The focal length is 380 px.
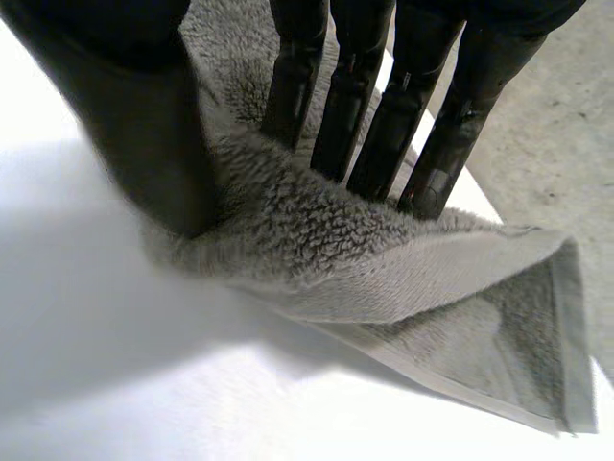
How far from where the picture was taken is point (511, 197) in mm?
597

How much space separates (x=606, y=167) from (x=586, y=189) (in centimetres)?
3.7

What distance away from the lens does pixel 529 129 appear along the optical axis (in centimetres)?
57.8

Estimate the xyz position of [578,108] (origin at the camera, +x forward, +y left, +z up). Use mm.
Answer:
(540, -396, 172)

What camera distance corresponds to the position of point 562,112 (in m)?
0.551

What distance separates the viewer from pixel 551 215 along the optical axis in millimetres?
566

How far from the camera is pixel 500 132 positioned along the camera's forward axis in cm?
60.2

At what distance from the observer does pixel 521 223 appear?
23.22 inches

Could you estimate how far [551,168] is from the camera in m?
0.563

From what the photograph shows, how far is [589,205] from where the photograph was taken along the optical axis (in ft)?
1.762

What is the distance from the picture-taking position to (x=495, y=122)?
60.6 cm

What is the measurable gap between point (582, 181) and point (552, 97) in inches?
5.20

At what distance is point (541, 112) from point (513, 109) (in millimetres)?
39

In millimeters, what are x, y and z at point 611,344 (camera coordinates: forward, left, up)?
(529, -435, -165)

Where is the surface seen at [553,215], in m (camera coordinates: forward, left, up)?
(0.565, -0.376, 0.018)
